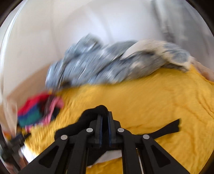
Query: Where along the depth axis is the blanket at (x=147, y=100), counting from the camera?
(a) 45.6cm
(b) 32.1cm
Result: b
Query: Find the distance between the spot at pixel (x=55, y=87) and the camera.
(a) 27.8cm
(b) 133.9cm
(c) 61.0cm
Result: c
Query: From the camera, how far is the spot at pixel (x=103, y=25)?
(a) 55.8cm
(b) 21.3cm
(c) 90.2cm
(d) 34.5cm
Result: c
